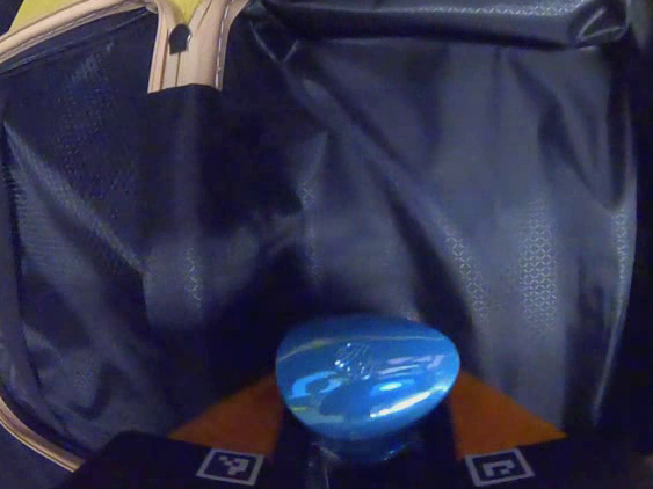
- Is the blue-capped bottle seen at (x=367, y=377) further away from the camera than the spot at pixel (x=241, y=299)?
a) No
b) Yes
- a
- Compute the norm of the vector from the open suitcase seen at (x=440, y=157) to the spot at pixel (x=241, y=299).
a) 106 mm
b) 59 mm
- a
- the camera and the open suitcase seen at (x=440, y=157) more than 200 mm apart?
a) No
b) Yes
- a
